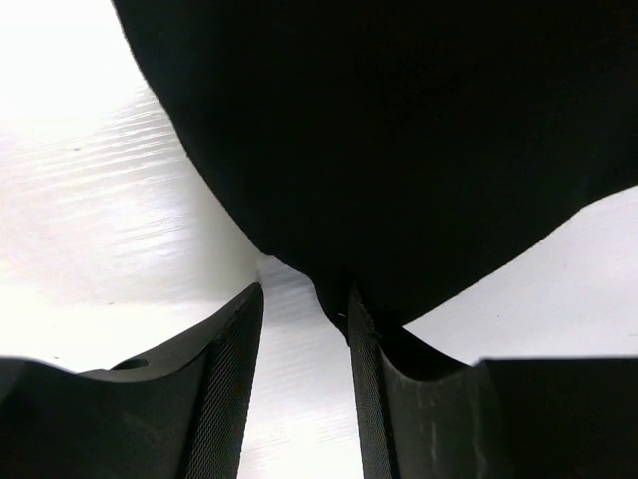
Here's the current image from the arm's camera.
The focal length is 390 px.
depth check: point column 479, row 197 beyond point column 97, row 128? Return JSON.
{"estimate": true}

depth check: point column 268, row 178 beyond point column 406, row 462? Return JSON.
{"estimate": true}

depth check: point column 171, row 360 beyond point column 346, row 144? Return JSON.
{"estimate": false}

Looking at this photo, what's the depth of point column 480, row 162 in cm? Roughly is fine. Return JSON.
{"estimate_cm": 13}

